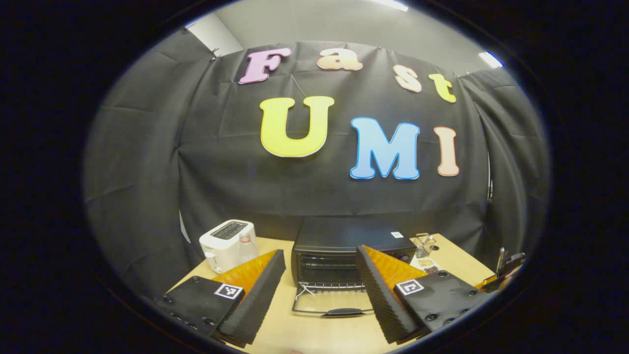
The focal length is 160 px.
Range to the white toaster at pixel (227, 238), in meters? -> Roughly 0.44m
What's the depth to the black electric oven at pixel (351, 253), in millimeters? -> Roughly 344mm
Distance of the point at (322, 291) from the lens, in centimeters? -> Roughly 36cm
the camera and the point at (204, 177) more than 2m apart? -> Nope
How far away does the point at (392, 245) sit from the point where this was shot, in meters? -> Roughly 0.36m
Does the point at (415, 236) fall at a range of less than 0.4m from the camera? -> Nope
